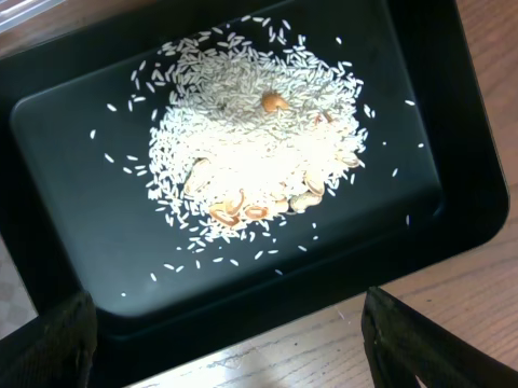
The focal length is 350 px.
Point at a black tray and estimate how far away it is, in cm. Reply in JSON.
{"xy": [76, 162], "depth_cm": 21.8}
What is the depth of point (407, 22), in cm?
21.4
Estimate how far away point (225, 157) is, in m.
0.220
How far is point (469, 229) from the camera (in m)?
0.220
